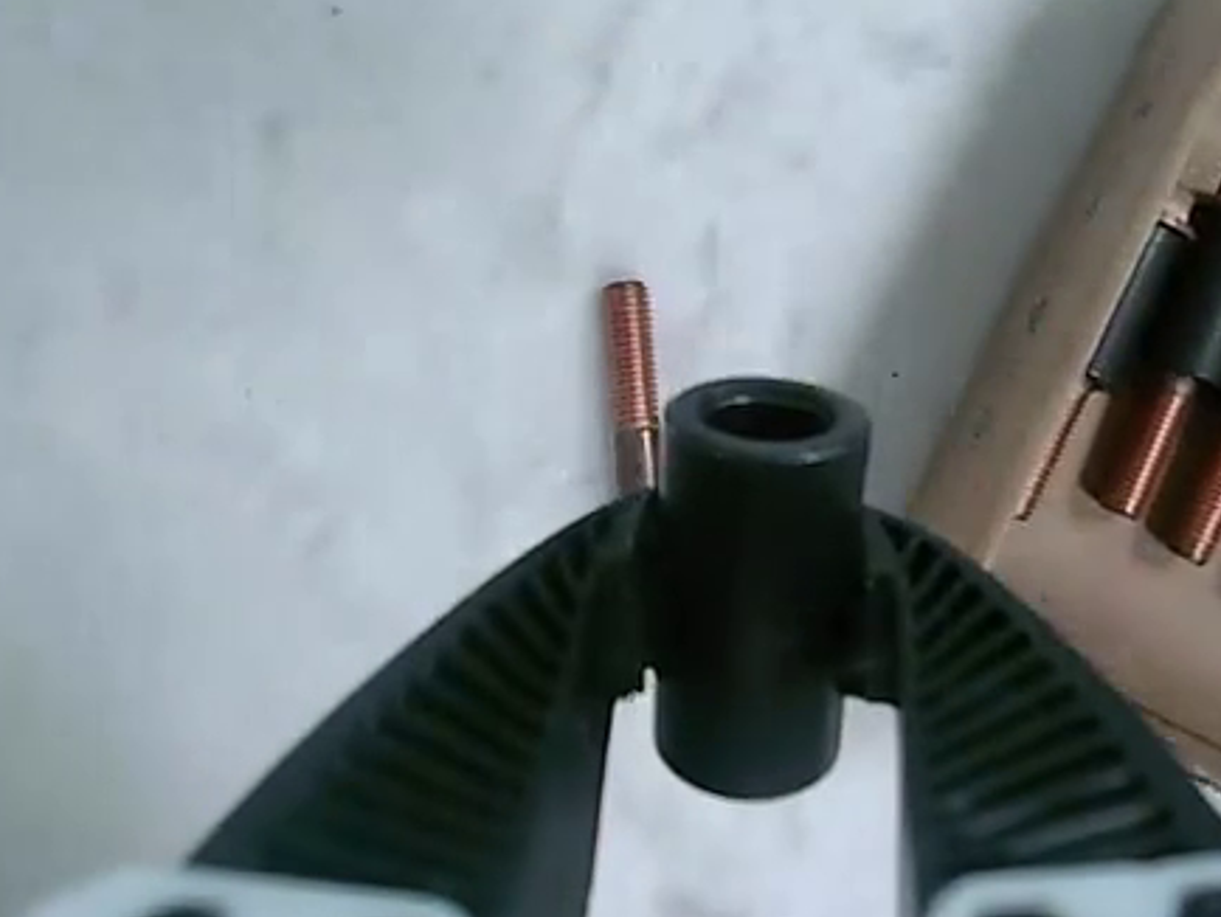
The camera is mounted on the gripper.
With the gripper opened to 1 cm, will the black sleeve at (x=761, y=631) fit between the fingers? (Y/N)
N

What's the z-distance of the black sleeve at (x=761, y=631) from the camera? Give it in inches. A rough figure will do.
5 in

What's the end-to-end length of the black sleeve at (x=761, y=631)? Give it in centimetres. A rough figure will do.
4 cm

